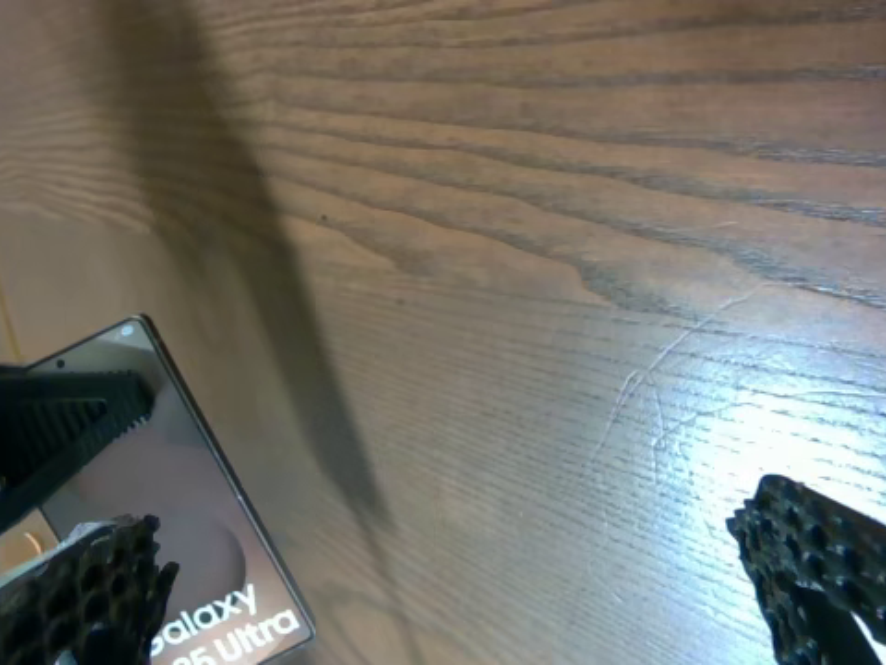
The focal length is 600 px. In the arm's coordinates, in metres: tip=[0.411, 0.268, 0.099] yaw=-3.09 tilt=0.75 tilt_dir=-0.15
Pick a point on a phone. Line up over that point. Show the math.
Phone: pixel (161, 473)
Where the gripper would land: (680, 374)
Error right in the image ≈ -0.181 m
Error up in the image ≈ -0.071 m
Image right, in the arm's axes = (cos(yaw), sin(yaw)) = (cos(-3.09), sin(-3.09)) = (-0.999, -0.052)
Image up, in the arm's axes = (-sin(yaw), cos(yaw)) = (0.052, -0.999)
Move = error right * image right + error up * image up = -0.181 * (-0.999, -0.052) + (-0.071) * (0.052, -0.999) = (0.177, 0.080) m
Goal = tip + move = (0.411, 0.268) + (0.177, 0.080) = (0.588, 0.348) m
Length of the move = sqrt(0.177^2 + 0.080^2) = 0.194 m
Already lined up (within 0.02 m)? 0.194 >= 0.02, so no
